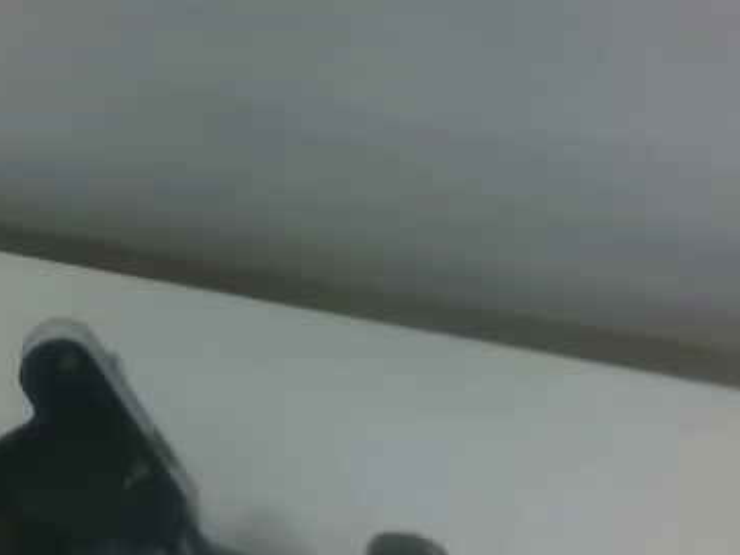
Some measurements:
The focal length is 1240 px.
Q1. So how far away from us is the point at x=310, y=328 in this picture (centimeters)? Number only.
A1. 73

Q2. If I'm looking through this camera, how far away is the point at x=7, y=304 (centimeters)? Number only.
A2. 76

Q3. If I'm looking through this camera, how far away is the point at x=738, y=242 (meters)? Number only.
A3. 0.70

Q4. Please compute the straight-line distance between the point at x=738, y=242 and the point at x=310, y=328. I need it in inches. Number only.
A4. 9

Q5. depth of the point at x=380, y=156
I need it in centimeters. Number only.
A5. 70

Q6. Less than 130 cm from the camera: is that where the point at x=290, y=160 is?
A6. Yep.

